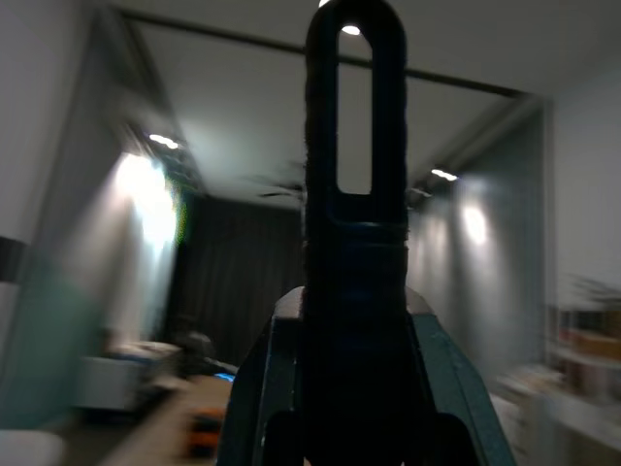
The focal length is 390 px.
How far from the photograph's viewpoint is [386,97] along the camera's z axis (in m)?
0.073

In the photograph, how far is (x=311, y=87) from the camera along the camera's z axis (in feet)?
0.234

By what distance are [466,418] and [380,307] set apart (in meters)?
0.023

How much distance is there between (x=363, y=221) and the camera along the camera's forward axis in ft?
0.243

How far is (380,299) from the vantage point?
0.074m

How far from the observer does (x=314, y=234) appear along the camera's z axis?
73 millimetres

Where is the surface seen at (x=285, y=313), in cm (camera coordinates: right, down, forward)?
(-0.5, 1.7, 8.2)

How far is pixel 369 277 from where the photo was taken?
73mm

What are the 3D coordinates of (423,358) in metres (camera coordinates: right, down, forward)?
(0.020, 0.023, 0.070)

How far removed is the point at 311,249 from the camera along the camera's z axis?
0.074 metres

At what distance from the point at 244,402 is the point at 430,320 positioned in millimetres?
39

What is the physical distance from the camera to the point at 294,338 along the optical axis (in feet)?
0.247

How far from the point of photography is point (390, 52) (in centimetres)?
7.4

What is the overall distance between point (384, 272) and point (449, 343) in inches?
0.73

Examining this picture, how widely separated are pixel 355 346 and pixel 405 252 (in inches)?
0.79

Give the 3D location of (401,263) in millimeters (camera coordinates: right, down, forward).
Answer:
(17, 6, 75)
